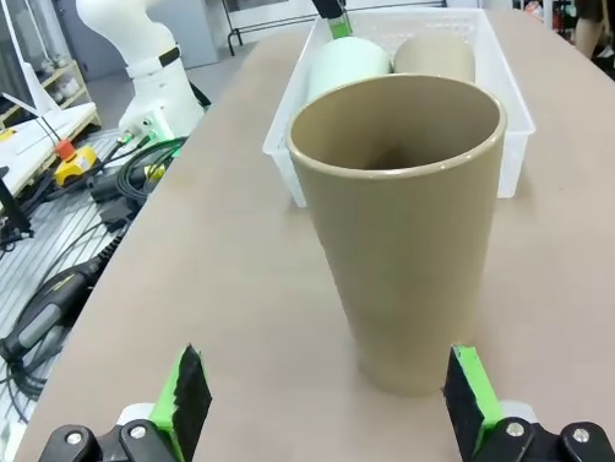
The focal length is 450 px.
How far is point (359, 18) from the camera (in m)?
0.51
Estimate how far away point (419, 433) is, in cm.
21.9
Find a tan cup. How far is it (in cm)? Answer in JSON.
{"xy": [431, 53], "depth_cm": 39.1}
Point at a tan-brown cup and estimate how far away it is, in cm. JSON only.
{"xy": [396, 155], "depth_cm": 22.1}
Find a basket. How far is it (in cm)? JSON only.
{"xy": [387, 28], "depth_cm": 51.6}
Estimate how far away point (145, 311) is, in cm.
33.2
